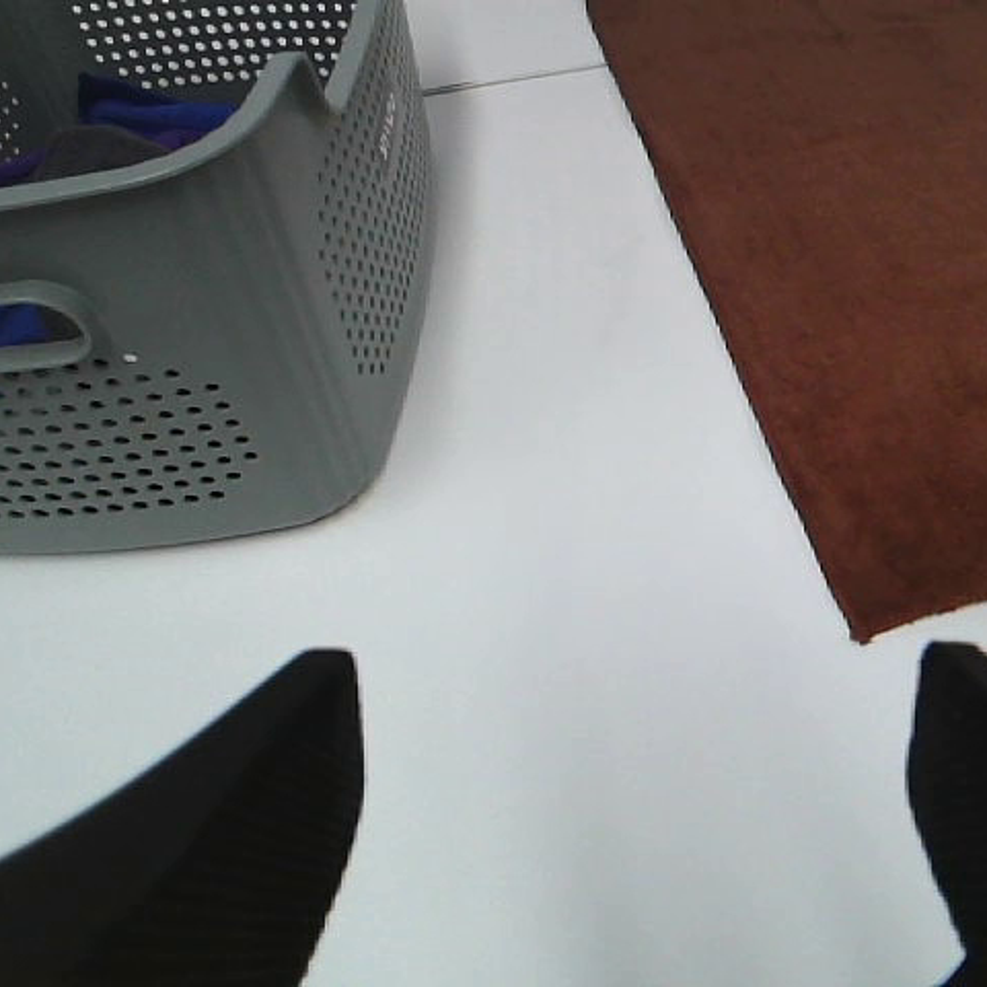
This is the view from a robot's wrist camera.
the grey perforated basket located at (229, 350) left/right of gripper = left
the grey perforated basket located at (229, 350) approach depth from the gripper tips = 255 mm
